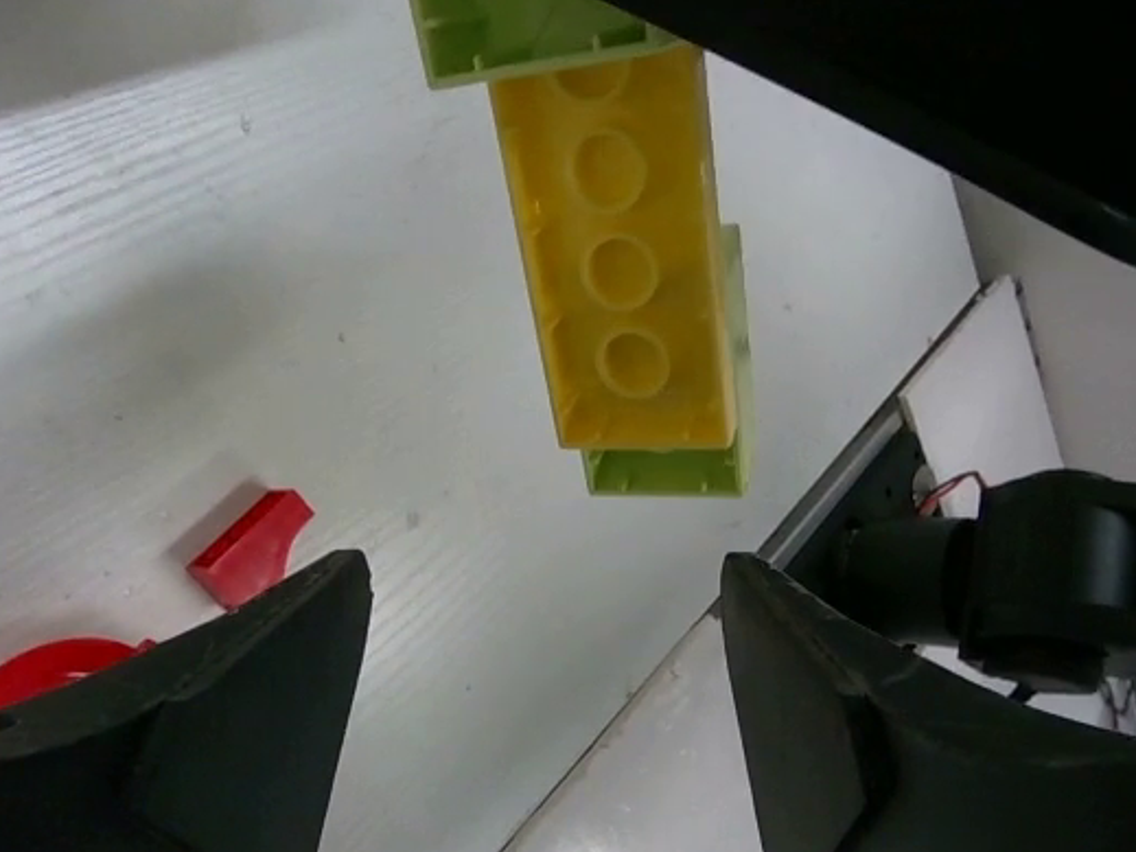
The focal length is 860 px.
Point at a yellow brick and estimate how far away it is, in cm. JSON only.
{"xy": [607, 145], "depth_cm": 12.7}
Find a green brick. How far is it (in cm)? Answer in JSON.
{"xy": [493, 20], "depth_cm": 11.1}
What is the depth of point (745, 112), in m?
0.399
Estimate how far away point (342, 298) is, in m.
0.258
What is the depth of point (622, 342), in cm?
14.5
